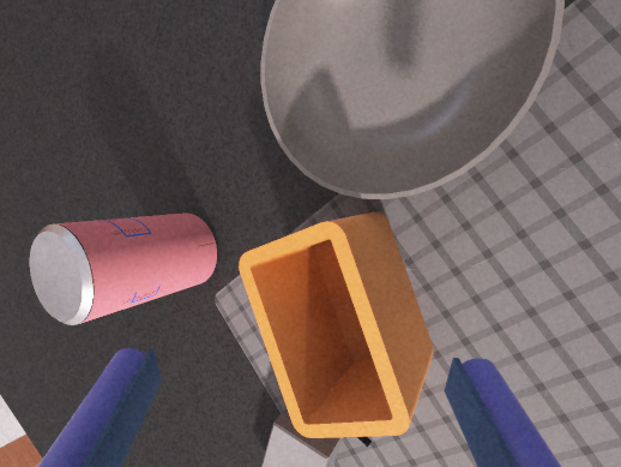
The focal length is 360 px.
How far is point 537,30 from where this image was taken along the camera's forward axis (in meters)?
0.18

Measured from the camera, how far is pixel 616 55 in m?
0.19

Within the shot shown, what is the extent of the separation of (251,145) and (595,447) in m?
0.29

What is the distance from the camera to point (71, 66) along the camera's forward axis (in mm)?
368

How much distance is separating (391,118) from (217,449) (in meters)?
0.34

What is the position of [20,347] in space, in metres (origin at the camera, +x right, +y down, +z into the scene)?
(-0.432, 0.169, 0.495)

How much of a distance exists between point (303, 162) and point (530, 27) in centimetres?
12.8

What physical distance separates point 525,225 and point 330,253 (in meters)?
0.12

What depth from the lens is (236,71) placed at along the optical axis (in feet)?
0.92

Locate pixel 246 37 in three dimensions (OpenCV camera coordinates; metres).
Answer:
(-0.049, -0.147, 0.275)

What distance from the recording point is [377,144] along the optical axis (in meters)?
0.23

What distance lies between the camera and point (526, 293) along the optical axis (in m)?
0.21

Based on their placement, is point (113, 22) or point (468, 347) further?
point (113, 22)

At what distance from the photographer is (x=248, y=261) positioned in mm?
193

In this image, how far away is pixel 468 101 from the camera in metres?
0.21

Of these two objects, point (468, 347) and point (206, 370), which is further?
point (206, 370)
